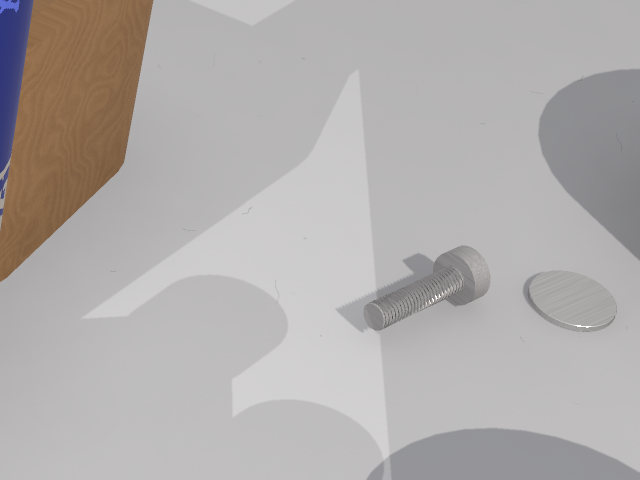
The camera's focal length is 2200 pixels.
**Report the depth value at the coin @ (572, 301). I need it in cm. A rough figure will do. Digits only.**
61

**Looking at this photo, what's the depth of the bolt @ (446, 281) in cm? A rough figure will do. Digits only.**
59

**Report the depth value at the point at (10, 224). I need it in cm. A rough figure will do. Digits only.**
56

